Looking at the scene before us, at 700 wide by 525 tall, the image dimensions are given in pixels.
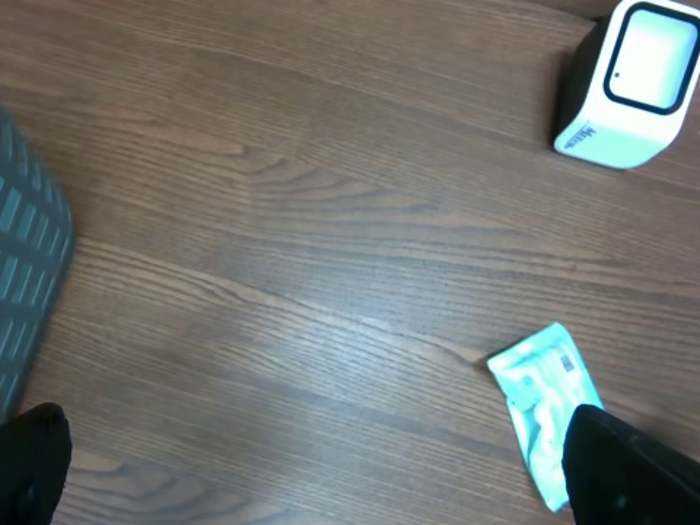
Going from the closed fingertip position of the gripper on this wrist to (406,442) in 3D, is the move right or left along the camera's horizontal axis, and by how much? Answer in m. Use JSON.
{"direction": "right", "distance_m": 0.054}

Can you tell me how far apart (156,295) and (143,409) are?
9.2 centimetres

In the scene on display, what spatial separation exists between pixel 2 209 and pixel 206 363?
0.624 feet

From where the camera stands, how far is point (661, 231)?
478 millimetres

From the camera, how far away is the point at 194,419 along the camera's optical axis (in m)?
0.37

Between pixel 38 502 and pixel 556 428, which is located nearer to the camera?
pixel 38 502

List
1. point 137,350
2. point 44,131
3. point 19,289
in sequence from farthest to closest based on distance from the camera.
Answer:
point 44,131, point 137,350, point 19,289

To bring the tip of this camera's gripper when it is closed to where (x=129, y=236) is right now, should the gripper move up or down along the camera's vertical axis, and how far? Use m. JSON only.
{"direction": "up", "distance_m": 0.056}

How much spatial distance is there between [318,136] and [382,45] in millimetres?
119

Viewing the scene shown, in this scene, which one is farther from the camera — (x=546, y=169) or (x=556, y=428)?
(x=546, y=169)

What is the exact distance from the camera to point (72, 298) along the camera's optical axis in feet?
1.22

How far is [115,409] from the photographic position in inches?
14.16

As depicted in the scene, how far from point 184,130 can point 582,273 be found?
387 millimetres

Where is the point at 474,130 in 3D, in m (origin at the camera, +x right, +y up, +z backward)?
(0.119, 0.127, -0.468)

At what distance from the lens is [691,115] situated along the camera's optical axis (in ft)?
1.69

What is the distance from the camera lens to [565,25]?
513mm

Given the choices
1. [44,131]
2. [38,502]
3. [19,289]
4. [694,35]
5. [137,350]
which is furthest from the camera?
[694,35]

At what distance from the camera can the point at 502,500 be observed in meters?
0.40

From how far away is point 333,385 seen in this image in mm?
392

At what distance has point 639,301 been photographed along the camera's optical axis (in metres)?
0.46

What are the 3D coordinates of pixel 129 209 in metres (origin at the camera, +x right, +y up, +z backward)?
(-0.191, 0.046, -0.394)

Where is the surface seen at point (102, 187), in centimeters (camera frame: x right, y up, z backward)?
(-21.5, 6.5, -39.4)

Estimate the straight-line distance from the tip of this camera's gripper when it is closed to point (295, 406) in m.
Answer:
0.30

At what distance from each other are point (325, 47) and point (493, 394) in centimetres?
35.7

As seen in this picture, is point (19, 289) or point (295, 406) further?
point (295, 406)

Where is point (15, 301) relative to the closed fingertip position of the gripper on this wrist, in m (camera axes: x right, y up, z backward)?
(-0.209, 0.009, -0.195)

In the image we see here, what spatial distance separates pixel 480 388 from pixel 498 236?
13.8cm
